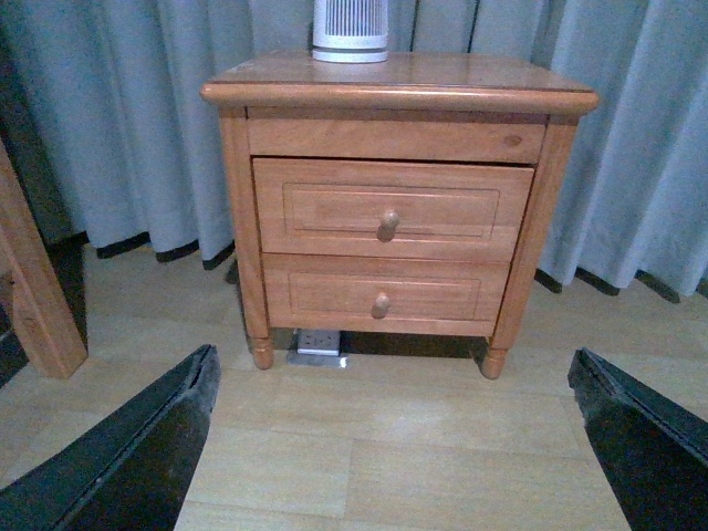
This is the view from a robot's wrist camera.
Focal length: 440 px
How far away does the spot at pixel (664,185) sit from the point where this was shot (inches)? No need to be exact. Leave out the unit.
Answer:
33
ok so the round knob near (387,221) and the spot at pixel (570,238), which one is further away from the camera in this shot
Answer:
spot at pixel (570,238)
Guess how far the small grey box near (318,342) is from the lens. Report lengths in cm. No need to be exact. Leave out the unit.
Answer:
83
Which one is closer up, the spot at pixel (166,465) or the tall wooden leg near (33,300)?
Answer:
spot at pixel (166,465)
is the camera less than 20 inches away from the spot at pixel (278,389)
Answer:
no
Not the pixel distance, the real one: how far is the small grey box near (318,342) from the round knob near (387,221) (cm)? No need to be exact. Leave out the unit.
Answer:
34
